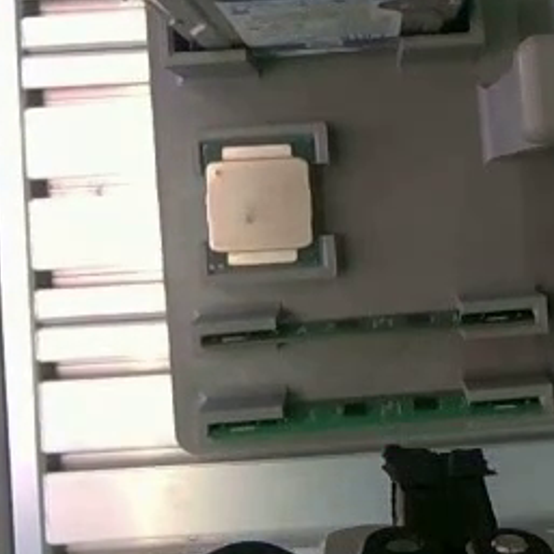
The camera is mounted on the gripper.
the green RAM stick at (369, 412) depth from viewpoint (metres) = 0.349
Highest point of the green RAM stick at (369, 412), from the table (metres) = 0.032
